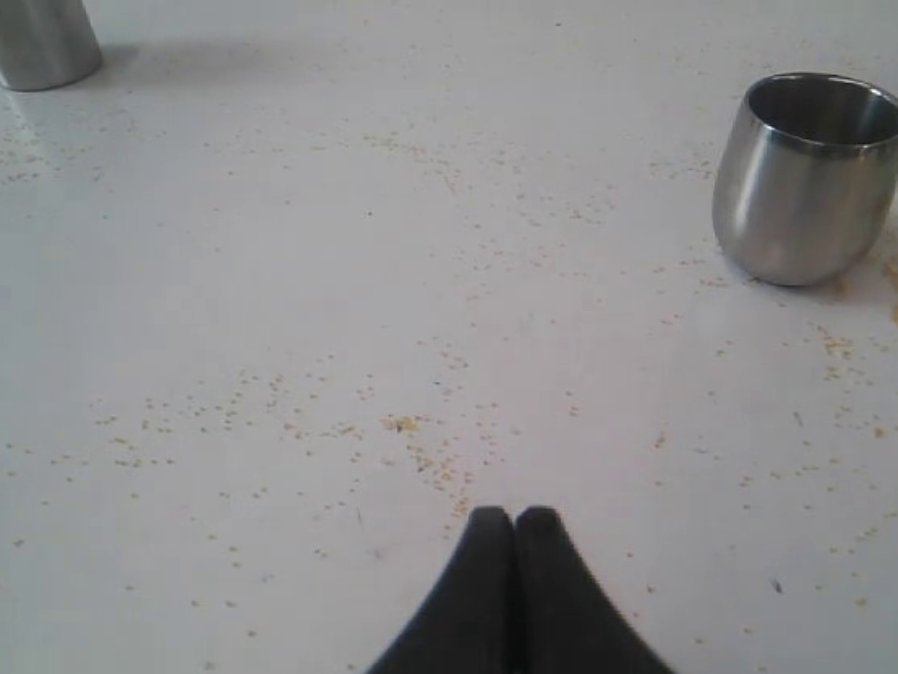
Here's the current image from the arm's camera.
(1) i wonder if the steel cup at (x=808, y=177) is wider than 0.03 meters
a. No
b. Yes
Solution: b
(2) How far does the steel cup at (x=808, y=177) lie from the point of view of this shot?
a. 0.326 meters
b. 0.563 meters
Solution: a
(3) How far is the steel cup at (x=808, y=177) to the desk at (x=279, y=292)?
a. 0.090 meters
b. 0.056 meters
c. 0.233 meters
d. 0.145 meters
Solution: c
